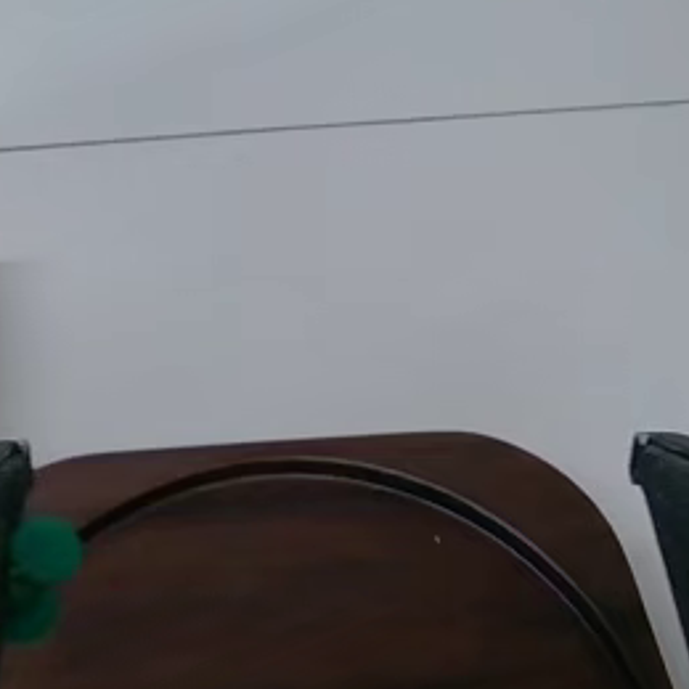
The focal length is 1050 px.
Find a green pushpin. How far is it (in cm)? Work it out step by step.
Pixel: (35, 573)
Edge pixels: (38, 638), (49, 517)
Apparent size = sqrt((49 - 38)**2 + (638 - 517)**2) = 121 px
Real size ~ 1.2 cm
Depth = focal length * real size / apparent size = 1050 * 1.2 / 121 = 10.4 cm
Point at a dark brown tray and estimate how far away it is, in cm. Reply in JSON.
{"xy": [348, 647], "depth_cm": 13.8}
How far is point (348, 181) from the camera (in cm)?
21.3
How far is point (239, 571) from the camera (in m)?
0.145
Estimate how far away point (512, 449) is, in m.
0.156
